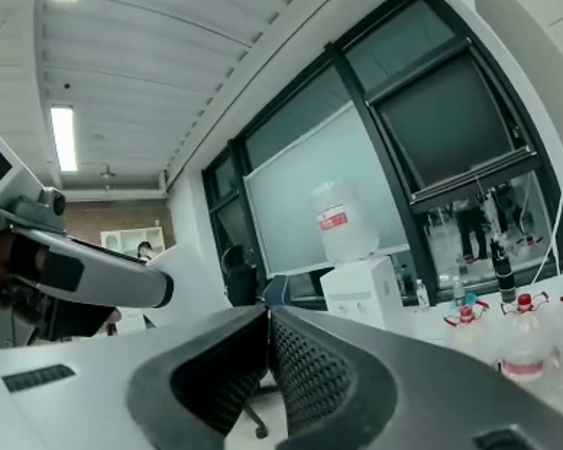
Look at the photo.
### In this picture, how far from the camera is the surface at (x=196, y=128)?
104 inches

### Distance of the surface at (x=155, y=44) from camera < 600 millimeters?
no

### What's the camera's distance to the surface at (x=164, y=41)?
51 inches

